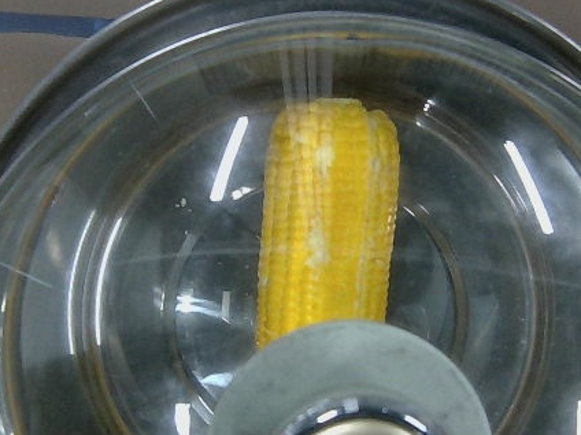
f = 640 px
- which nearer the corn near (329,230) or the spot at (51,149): the spot at (51,149)
